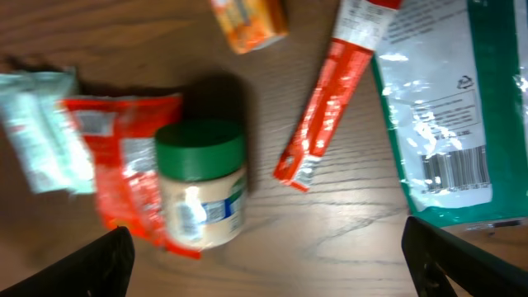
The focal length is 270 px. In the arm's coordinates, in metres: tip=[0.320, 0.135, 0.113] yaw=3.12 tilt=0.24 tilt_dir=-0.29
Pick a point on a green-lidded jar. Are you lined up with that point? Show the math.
Green-lidded jar: at (200, 144)
Going straight down, the gripper lands at: (298, 138)
Error right in the picture ≈ -0.058 m
Error up in the picture ≈ 0.006 m (measured in the arm's xy plane; from this camera angle, the point appears below the landing spot)
Picture right, in the arm's axes = (cos(yaw), sin(yaw)) = (cos(3.12), sin(3.12)) = (-1.000, 0.022)
Picture up, in the arm's axes = (-sin(yaw), cos(yaw)) = (-0.022, -1.000)
Move = error right · picture right + error up · picture up = -0.058 · (-1.000, 0.022) + 0.006 · (-0.022, -1.000) = (0.058, -0.007) m
New position = tip + move = (0.320, 0.135) + (0.058, -0.007) = (0.378, 0.128) m
Length of the move = √(0.058² + (-0.007)²) = 0.058 m
Lined up (within 0.02 m)? 0.058 ≥ 0.02, so no
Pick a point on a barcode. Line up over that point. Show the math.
Barcode: at (455, 169)
Going straight down, the gripper lands at: (298, 138)
Error right in the picture ≈ 0.108 m
Error up in the picture ≈ -0.012 m
Picture right, in the arm's axes = (cos(yaw), sin(yaw)) = (cos(3.12), sin(3.12)) = (-1.000, 0.022)
Picture up, in the arm's axes = (-sin(yaw), cos(yaw)) = (-0.022, -1.000)
Move = error right · picture right + error up · picture up = 0.108 · (-1.000, 0.022) + (-0.012) · (-0.022, -1.000) = (-0.108, 0.014) m
New position = tip + move = (0.320, 0.135) + (-0.108, 0.014) = (0.212, 0.149) m
Length of the move = √((-0.108)² + 0.014²) = 0.109 m
Lined up already (within 0.02 m)? 0.109 ≥ 0.02, so no
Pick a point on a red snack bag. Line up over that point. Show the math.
Red snack bag: at (118, 122)
Going straight down, the gripper lands at: (298, 138)
Error right in the picture ≈ -0.145 m
Error up in the picture ≈ 0.008 m
Picture right, in the arm's axes = (cos(yaw), sin(yaw)) = (cos(3.12), sin(3.12)) = (-1.000, 0.022)
Picture up, in the arm's axes = (-sin(yaw), cos(yaw)) = (-0.022, -1.000)
Move = error right · picture right + error up · picture up = -0.145 · (-1.000, 0.022) + 0.008 · (-0.022, -1.000) = (0.145, -0.011) m
New position = tip + move = (0.320, 0.135) + (0.145, -0.011) = (0.465, 0.124) m
Length of the move = √(0.145² + (-0.011)²) = 0.145 m
Lined up already (within 0.02 m)? 0.145 ≥ 0.02, so no
